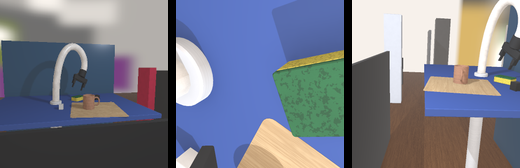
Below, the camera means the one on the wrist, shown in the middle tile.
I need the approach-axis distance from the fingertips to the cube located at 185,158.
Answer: about 6.7 inches
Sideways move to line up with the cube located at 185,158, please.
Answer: left 6.3 inches
